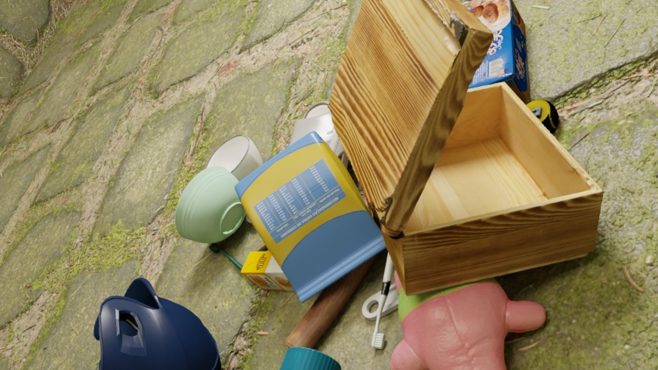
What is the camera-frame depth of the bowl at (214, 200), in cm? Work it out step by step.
Edge pixels: (210, 166), (210, 244)
Physical size across the view: about 14.2 cm
Size in the image = 244 - 166 = 78 px
Focal length: about 690 px
Distance = focal length * physical size / size in the image = 690 * 14.2 / 78 = 125.6 cm
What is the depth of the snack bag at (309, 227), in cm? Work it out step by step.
Edge pixels: (270, 158), (344, 276)
Physical size across the view: about 20.5 cm
Size in the image = sqrt((344 - 270)^2 + (276 - 158)^2) = 139 px
Distance = focal length * physical size / size in the image = 690 * 20.5 / 139 = 101.8 cm
